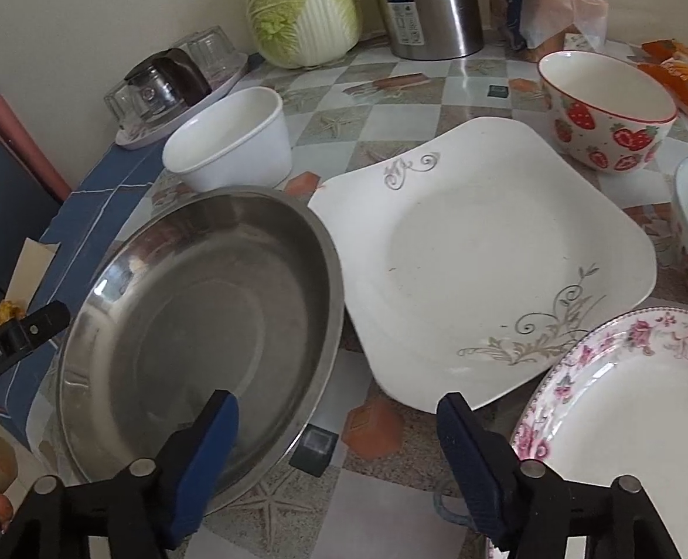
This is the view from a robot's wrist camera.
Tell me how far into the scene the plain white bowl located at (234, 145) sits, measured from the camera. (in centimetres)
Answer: 23.3 centimeters
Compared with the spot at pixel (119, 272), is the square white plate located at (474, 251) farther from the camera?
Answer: No
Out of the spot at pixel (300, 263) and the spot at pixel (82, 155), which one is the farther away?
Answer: The spot at pixel (82, 155)
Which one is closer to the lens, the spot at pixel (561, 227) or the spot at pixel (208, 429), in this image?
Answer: The spot at pixel (208, 429)
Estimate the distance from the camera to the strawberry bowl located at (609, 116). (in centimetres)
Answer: 15.7 centimeters
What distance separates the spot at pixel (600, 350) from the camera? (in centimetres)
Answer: 12.9 centimeters
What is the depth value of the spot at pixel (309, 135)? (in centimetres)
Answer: 32.1 centimeters
